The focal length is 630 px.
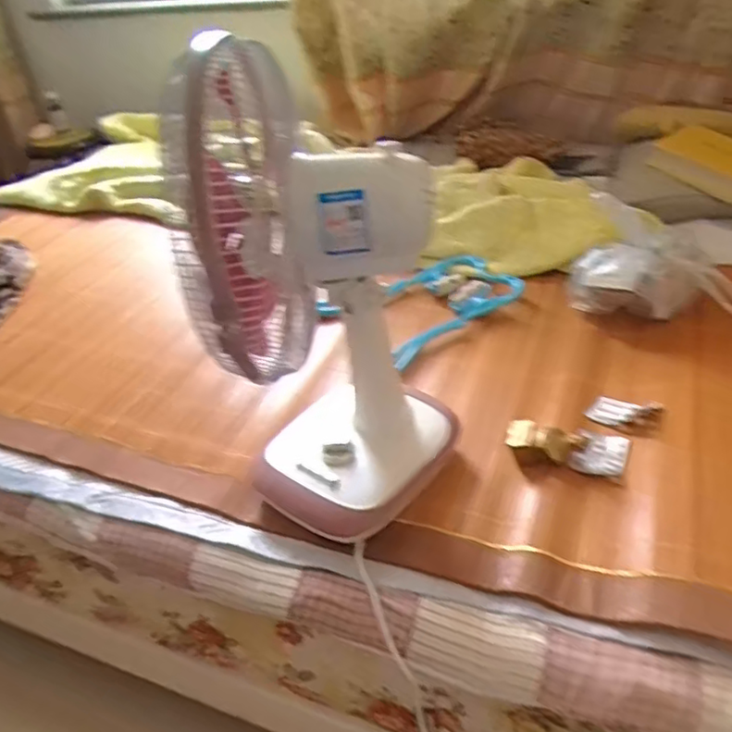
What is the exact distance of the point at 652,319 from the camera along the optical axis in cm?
105.4

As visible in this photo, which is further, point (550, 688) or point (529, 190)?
point (529, 190)

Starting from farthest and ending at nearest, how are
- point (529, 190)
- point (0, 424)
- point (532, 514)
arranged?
point (529, 190) > point (0, 424) > point (532, 514)

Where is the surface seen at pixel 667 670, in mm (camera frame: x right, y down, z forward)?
(284, 287, 595)

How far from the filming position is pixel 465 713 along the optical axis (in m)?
0.708

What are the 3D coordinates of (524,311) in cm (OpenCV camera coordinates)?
(28.1, -9.7, 112.3)

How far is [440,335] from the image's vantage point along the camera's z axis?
1.084 meters

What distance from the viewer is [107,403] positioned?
3.351ft

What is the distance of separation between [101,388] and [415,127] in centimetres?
122.5

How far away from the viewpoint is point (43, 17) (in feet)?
6.753

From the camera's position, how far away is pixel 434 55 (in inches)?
69.33

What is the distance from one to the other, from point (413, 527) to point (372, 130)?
1395 mm

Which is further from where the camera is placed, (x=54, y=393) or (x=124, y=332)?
(x=124, y=332)

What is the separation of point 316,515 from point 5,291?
0.941m

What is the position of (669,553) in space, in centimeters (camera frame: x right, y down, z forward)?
(32.6, 20.2, 67.8)

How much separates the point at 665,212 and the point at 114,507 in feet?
4.068

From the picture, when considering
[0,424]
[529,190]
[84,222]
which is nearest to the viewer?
[0,424]

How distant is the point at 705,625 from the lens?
609 mm

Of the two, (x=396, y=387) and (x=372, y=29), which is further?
(x=372, y=29)

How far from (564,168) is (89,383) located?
1.286m

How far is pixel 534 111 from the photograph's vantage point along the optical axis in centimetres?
180.1

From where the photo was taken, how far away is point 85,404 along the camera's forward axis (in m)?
1.017

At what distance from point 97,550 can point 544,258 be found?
964mm
